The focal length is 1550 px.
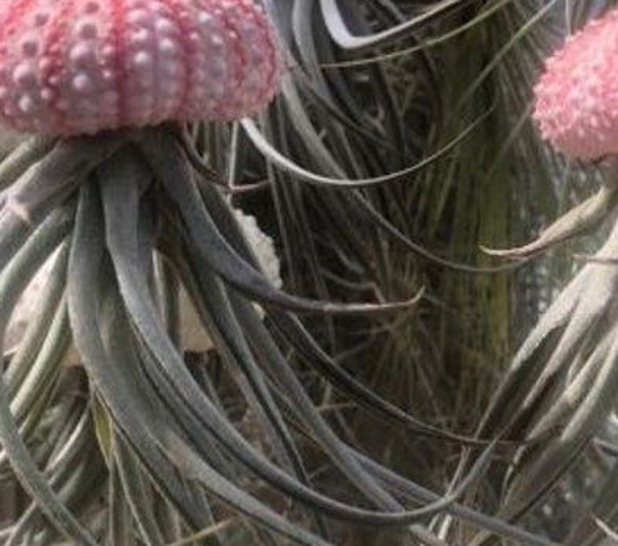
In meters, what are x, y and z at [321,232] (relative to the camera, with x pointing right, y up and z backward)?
(0.00, 0.01, -0.43)

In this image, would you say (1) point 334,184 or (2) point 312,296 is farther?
(2) point 312,296

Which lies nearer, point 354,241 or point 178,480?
point 178,480

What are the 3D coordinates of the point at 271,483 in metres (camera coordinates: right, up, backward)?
(-0.01, -0.04, -0.26)

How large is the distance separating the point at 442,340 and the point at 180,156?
0.19 m

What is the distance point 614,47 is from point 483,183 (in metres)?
0.18

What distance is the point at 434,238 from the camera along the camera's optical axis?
450mm

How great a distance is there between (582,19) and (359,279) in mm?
108

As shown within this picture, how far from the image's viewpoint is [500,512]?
290 millimetres

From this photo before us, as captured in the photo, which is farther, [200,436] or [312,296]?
[312,296]

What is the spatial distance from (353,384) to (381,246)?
5.2 inches

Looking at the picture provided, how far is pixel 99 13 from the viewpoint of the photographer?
269mm

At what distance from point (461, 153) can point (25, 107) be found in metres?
0.19

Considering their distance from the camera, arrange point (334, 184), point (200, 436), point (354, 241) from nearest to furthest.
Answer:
point (200, 436)
point (334, 184)
point (354, 241)

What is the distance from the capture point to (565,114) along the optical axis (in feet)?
0.90

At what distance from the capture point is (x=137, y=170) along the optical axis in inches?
11.1

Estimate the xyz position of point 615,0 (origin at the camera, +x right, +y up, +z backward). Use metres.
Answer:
(0.07, 0.06, -0.35)

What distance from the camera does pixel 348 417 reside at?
44 centimetres

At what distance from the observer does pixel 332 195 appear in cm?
41

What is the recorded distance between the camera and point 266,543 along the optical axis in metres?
0.31

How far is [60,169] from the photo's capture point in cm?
28

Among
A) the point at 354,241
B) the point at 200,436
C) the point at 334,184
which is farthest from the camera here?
the point at 354,241
